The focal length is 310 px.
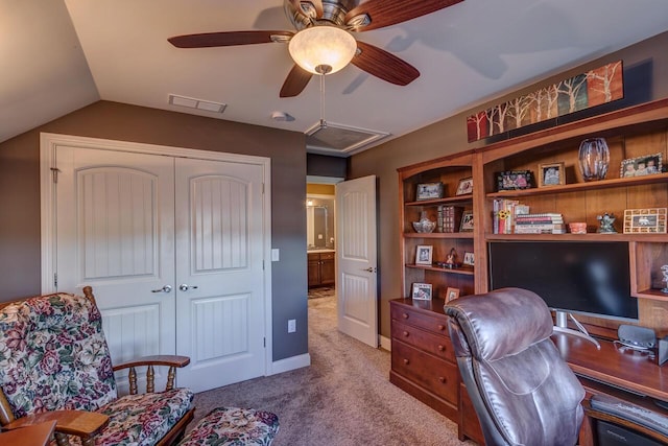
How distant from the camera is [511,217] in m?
2.24

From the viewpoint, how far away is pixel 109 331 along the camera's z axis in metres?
2.41

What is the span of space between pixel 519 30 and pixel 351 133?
189 centimetres

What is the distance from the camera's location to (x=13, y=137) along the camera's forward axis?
2162mm

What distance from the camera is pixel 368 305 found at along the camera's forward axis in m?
3.75

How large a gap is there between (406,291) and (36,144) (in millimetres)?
3154

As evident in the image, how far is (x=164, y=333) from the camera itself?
2604mm

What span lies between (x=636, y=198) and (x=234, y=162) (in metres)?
2.93

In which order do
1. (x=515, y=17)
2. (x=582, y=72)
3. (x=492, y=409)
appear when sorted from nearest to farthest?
(x=492, y=409), (x=515, y=17), (x=582, y=72)

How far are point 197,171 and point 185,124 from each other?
16.6 inches

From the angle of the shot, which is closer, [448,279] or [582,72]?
[582,72]

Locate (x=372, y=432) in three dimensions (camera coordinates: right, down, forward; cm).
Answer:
(26, 144, 215)

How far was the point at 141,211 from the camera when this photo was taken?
254cm

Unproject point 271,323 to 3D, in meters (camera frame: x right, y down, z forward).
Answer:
(-0.61, 0.99, 3.08)

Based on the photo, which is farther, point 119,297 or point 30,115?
point 119,297

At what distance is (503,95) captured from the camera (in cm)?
245

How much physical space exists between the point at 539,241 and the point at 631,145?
0.73 meters

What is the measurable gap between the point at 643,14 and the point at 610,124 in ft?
1.72

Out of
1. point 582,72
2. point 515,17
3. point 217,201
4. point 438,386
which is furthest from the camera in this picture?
point 217,201

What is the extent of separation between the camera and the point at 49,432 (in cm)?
112

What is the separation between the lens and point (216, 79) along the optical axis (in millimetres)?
2135

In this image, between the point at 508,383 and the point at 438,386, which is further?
the point at 438,386

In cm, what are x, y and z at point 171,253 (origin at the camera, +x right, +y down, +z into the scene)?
(-137, 26, 265)
